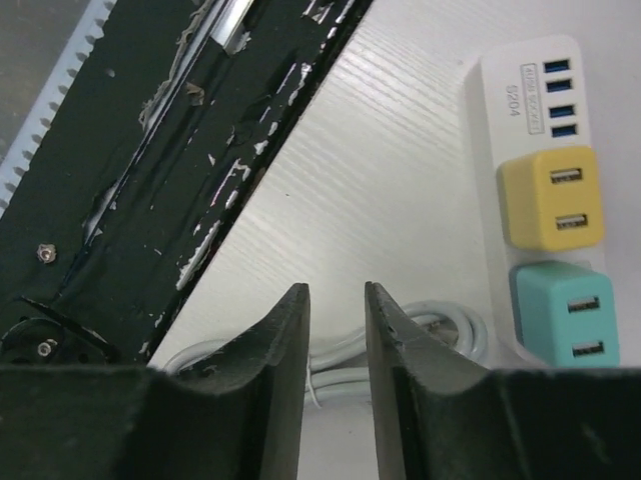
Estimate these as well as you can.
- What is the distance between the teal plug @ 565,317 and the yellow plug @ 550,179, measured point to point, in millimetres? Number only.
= 54
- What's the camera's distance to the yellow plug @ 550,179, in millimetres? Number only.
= 167
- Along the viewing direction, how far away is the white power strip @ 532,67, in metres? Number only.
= 0.208
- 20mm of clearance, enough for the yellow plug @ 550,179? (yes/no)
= No
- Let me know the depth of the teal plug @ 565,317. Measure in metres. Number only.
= 0.169
